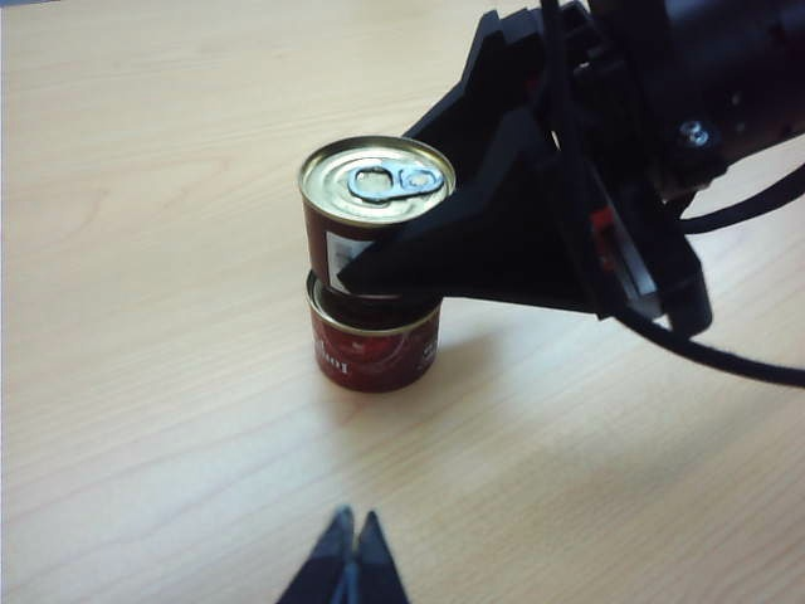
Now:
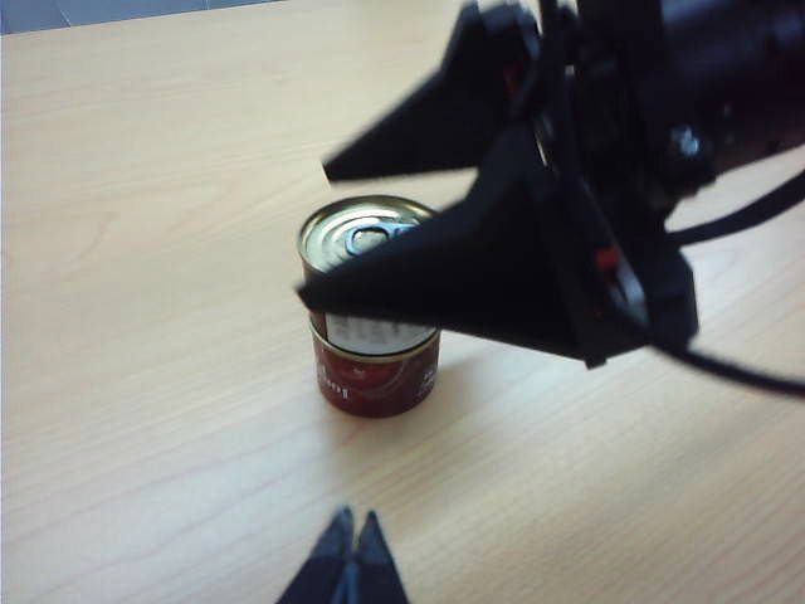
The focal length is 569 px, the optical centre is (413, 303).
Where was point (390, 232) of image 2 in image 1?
moved
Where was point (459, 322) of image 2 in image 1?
moved
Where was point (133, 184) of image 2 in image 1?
[127, 160]
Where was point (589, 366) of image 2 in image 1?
moved
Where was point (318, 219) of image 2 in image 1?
moved
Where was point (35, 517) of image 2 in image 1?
[28, 497]
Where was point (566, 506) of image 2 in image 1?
[570, 486]
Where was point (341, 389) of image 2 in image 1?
[340, 364]
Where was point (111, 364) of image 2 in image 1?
[105, 342]
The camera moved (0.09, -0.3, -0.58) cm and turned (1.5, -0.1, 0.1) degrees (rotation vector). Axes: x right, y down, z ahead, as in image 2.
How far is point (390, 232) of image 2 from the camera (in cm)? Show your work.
Match in image 1: it moved, so can't triangulate
Estimated depth ≈ 21.1 cm
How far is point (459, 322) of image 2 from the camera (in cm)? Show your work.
Match in image 1: it moved, so can't triangulate
Estimated depth ≈ 17.2 cm
